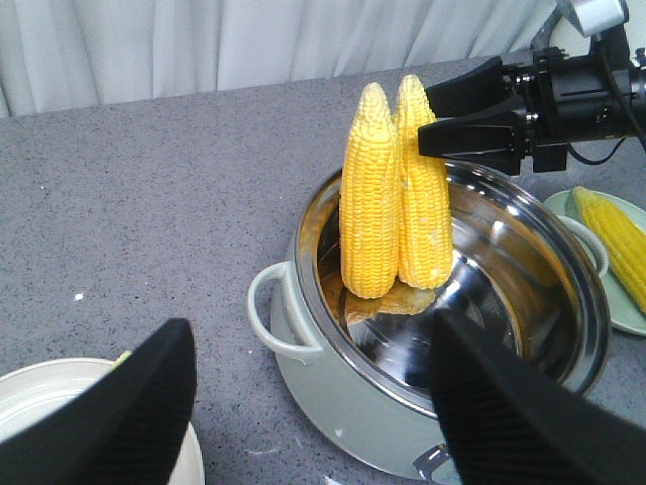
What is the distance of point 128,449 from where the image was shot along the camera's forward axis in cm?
8.0

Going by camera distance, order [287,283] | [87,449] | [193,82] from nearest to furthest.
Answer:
[87,449] → [287,283] → [193,82]

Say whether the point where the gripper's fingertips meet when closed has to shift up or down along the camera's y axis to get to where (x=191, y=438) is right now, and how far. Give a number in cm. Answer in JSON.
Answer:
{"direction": "down", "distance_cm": 12.5}

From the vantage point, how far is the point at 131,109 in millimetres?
599

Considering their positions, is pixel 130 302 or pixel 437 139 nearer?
pixel 437 139

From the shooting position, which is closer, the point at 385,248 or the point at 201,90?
the point at 385,248

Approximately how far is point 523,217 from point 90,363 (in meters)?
0.369

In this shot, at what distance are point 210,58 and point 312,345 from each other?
43.1cm

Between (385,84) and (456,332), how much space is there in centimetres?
68.0

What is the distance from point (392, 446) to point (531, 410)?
0.281 m

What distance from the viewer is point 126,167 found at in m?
0.540

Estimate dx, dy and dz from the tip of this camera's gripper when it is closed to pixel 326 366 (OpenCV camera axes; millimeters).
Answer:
(9, 64, 201)

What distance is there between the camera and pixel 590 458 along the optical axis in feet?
0.200

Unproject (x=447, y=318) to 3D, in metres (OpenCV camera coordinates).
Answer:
(0.030, 0.022, 0.109)

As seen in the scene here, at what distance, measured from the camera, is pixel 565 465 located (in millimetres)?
61

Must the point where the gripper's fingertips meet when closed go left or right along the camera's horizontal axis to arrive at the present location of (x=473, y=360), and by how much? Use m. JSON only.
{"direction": "right", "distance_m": 0.029}

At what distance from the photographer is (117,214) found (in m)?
0.499

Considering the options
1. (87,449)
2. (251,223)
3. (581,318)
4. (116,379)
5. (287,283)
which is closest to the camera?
(87,449)

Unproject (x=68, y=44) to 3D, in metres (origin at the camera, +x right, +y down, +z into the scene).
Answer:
(-0.252, -0.182, 0.518)

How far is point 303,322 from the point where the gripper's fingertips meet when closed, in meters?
0.212

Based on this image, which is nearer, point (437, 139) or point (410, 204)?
point (437, 139)

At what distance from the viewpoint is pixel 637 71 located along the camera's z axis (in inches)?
12.46

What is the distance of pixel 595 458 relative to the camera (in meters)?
0.061

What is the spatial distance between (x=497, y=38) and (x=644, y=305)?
19.06 inches

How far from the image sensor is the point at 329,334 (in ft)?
1.027

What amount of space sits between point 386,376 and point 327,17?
0.503 meters

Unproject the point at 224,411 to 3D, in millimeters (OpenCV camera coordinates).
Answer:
(-69, 152, 397)
